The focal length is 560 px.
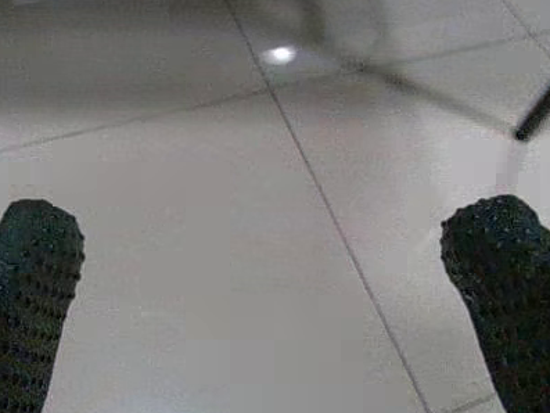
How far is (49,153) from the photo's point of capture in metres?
0.77

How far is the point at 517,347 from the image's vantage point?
0.278 feet

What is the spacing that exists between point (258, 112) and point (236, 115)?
0.111 ft

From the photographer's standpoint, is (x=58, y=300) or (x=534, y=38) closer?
(x=58, y=300)

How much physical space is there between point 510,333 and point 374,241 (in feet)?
2.23

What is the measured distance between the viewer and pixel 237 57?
0.88m

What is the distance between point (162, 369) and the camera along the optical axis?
2.106 ft

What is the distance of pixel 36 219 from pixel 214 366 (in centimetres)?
60.2

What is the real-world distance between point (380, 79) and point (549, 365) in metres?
0.85

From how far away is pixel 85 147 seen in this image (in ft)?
2.56

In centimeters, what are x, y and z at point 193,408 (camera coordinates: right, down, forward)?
(-9.2, 22.5, 62.7)

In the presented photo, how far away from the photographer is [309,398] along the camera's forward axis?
2.121 feet

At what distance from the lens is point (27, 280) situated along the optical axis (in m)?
0.07

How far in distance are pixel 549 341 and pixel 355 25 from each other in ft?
3.05

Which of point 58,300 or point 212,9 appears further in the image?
point 212,9

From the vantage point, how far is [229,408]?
0.63 m

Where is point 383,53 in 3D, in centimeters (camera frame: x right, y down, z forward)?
(17.6, -25.1, 91.8)

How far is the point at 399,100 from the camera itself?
0.88 metres

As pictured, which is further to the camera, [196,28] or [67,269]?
[196,28]

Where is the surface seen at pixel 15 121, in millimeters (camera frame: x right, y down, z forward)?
(-381, -124, 786)

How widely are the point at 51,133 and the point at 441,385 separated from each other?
0.61 meters
